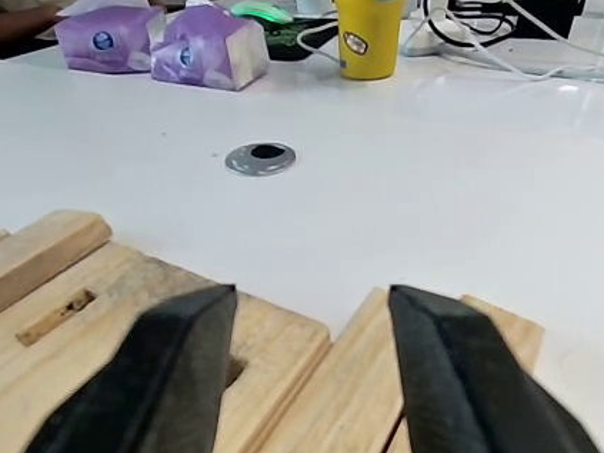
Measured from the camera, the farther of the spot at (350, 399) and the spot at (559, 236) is the spot at (559, 236).
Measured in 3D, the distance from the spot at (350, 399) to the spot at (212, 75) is 0.46 meters.
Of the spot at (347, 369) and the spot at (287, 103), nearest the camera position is the spot at (347, 369).
